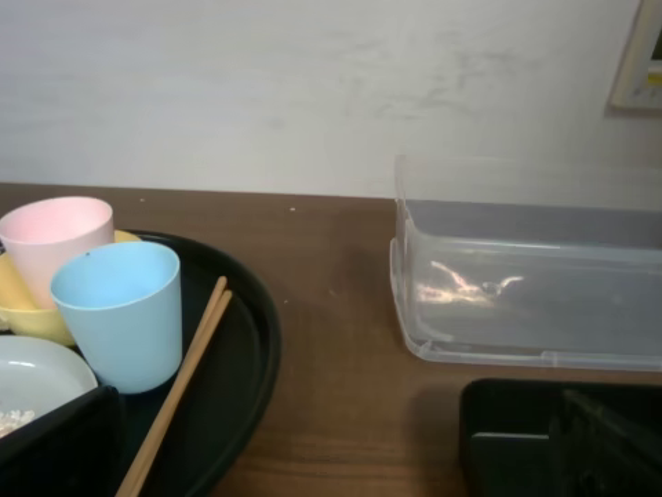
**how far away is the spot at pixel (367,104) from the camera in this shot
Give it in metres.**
Around 0.561 meters.

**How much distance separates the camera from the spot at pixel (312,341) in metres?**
Around 0.363 meters.

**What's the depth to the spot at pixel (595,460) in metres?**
Around 0.079 meters.

